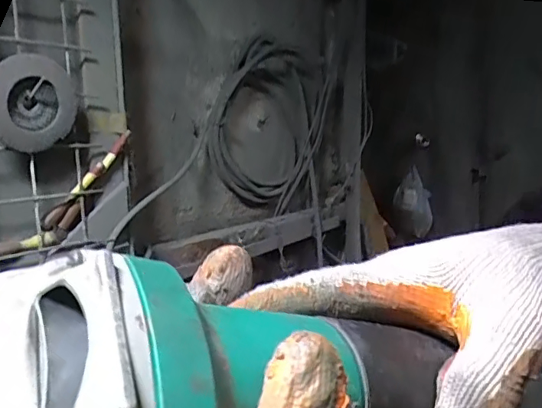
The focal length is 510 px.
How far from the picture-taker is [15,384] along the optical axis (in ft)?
0.39

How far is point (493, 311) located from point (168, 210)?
63.0 centimetres

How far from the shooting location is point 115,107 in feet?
1.97

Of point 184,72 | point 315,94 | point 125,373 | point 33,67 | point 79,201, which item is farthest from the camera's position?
point 315,94

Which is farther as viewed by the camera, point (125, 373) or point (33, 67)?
point (33, 67)

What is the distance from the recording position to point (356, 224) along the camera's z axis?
1.07 m

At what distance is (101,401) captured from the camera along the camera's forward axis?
0.368ft

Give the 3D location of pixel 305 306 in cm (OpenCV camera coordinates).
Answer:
(1.4, 4.1, 20.4)

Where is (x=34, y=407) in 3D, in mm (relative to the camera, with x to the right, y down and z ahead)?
(-54, 46, 116)

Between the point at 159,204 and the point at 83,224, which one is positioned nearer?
the point at 83,224

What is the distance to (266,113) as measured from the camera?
94.2cm

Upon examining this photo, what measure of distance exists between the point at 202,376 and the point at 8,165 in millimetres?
461

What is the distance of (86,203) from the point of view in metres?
0.58

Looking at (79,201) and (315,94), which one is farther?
(315,94)

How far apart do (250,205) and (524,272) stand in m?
0.70

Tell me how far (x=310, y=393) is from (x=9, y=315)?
0.08 meters

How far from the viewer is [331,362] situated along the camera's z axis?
147 mm

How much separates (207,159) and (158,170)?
9.6 centimetres

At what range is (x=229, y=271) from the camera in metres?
0.21

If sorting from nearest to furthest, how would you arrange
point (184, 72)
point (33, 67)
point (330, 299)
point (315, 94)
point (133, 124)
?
point (330, 299)
point (33, 67)
point (133, 124)
point (184, 72)
point (315, 94)

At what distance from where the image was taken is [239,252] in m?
0.21

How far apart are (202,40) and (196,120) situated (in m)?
0.13

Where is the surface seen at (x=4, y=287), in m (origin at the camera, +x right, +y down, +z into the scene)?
(-0.073, 0.023, 0.139)
